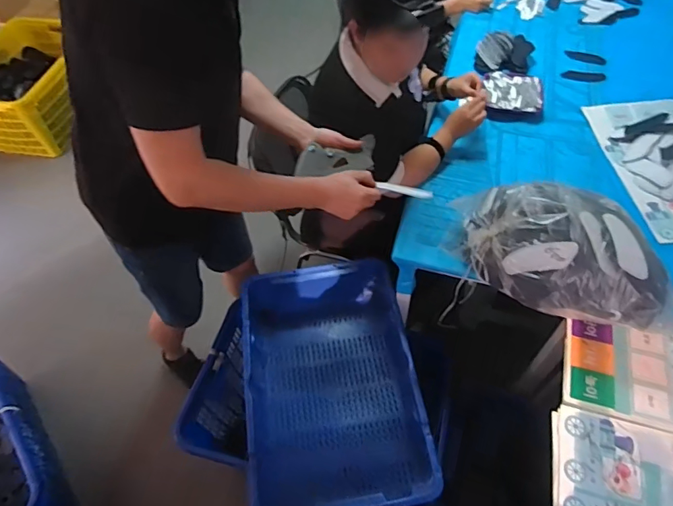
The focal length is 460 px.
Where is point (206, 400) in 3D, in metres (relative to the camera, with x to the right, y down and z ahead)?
(-0.404, 0.460, 1.436)

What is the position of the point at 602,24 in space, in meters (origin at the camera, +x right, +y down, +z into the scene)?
(1.050, -0.903, 1.832)

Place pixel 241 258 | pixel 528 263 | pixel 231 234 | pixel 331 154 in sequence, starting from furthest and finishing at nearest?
pixel 241 258, pixel 231 234, pixel 331 154, pixel 528 263

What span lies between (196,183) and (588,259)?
0.751m

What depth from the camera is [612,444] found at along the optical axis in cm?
87.7

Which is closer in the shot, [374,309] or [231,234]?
[231,234]

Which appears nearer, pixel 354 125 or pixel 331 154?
pixel 331 154

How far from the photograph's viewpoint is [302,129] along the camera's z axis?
110.7 cm

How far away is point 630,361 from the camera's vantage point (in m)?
0.982

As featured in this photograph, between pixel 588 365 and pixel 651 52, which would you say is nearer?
pixel 588 365

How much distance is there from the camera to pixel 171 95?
3.004 ft

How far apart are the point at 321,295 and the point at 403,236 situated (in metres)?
0.388

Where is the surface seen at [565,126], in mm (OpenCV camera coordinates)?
(712, -390, 1432)

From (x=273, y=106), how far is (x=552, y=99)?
0.955 meters

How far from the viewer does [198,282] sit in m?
1.320

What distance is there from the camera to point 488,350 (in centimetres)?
157.5

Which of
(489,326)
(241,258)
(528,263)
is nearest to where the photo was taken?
(528,263)

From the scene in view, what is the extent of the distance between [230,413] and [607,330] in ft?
3.793

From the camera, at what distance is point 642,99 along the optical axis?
1515 mm

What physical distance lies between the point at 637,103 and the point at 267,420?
1519 millimetres

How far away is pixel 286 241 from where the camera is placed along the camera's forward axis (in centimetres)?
191.4

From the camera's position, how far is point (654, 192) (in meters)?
1.261

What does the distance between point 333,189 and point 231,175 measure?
0.194m
